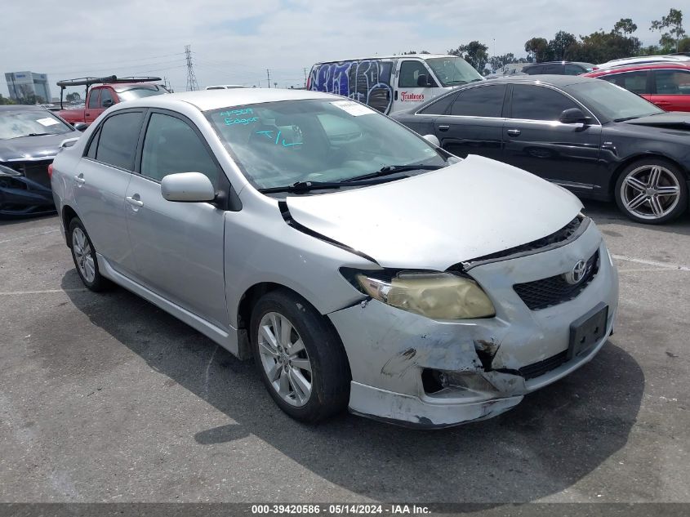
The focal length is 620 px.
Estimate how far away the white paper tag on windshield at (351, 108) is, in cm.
443.4
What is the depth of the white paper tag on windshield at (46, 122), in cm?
990.6
